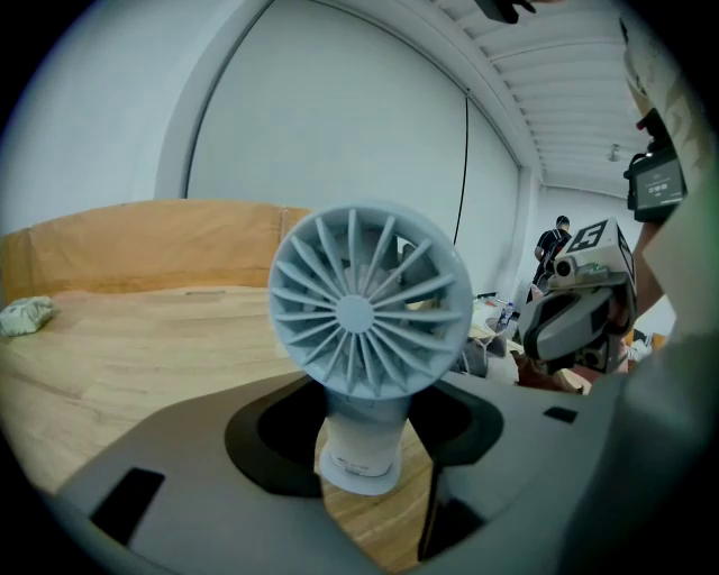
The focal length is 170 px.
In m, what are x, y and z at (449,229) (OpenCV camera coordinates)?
(0.712, -0.460, 1.229)

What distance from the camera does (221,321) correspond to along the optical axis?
0.916ft

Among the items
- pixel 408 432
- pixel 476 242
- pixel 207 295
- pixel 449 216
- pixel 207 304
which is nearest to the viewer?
pixel 408 432

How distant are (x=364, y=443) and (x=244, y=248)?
1.822 feet

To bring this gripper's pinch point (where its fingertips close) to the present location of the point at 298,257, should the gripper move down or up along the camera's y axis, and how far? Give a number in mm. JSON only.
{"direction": "up", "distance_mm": 66}

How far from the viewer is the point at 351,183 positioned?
30.24 inches

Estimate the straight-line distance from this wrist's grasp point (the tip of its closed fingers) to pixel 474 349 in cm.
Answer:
21.0

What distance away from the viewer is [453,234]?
1.26 meters

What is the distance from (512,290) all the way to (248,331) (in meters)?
3.28

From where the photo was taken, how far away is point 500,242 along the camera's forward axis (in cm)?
179.9

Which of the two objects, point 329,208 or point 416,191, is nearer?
point 329,208

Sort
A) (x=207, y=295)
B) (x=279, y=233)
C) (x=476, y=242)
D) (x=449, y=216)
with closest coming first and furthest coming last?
1. (x=207, y=295)
2. (x=279, y=233)
3. (x=449, y=216)
4. (x=476, y=242)

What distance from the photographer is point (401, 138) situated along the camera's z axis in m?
0.81

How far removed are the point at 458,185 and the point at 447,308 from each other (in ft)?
5.15

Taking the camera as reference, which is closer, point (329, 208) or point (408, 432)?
point (329, 208)

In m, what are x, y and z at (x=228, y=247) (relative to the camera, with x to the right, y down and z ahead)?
(-0.393, -0.117, 0.423)

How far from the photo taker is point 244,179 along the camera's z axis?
0.54 metres

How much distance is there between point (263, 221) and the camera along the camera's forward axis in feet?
1.51

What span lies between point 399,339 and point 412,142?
49.55 inches

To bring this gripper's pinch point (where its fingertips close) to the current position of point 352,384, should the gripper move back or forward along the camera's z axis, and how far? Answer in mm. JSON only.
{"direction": "back", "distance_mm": 47}

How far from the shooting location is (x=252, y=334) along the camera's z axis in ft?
0.88

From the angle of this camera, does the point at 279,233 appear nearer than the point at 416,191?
Yes

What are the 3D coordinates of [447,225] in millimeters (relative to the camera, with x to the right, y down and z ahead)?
(678, -485, 1200)

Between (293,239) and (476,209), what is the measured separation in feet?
6.08

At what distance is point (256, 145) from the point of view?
20.24 inches

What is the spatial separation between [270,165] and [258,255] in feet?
1.40

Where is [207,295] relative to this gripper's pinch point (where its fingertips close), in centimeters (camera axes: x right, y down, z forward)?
(-42.2, -2.9, 25.4)
